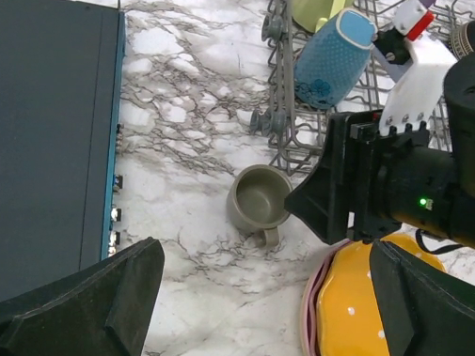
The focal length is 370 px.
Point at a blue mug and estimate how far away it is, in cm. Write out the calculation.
Position in the image: (330, 64)
Opposite edges: (305, 102), (363, 15)
Size in pixels = √((363 - 305)² + (102 - 15)²) = 105 px
Real size ≈ 11.9 cm
Distance from the camera = focal length × real size / size in pixels = 370 × 11.9 / 105 = 41.9 cm
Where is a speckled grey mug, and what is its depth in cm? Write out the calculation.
Position in the image: (259, 191)
Opposite edges: (228, 193), (287, 214)
Size in pixels = √((287 - 228)² + (214 - 193)²) = 63 px
Real size ≈ 6.6 cm
Distance from the camera = focal length × real size / size in pixels = 370 × 6.6 / 63 = 38.8 cm
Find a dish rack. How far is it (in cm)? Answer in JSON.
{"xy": [292, 125], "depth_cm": 36.3}
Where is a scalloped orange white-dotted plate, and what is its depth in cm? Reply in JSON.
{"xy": [353, 348], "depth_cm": 35.8}
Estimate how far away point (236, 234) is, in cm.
40.8
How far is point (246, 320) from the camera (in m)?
0.385
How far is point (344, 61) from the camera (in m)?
0.409
